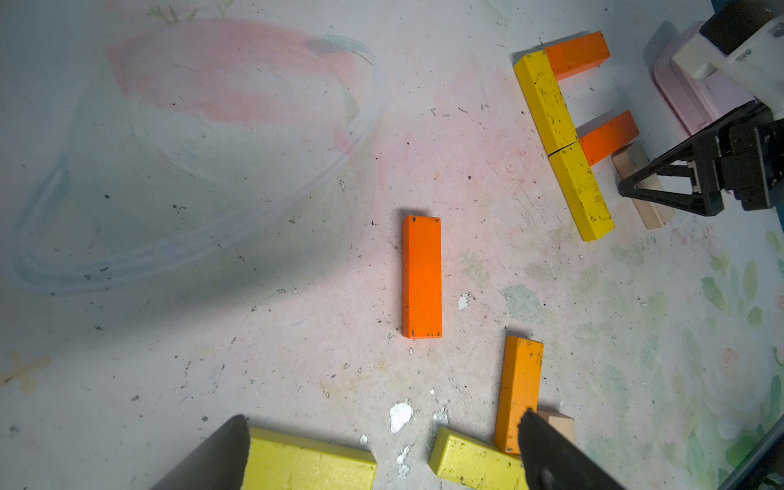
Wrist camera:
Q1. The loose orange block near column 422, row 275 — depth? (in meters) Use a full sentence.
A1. The camera is separated from the loose orange block near column 422, row 275 by 0.211 m.

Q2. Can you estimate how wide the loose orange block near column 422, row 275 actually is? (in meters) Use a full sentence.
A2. The span of the loose orange block near column 422, row 275 from edge to edge is 0.031 m.

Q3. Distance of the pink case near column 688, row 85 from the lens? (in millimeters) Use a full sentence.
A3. In camera coordinates, the pink case near column 688, row 85 has a depth of 310 mm.

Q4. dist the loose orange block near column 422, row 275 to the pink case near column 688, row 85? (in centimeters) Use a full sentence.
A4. The loose orange block near column 422, row 275 and the pink case near column 688, row 85 are 38.2 cm apart.

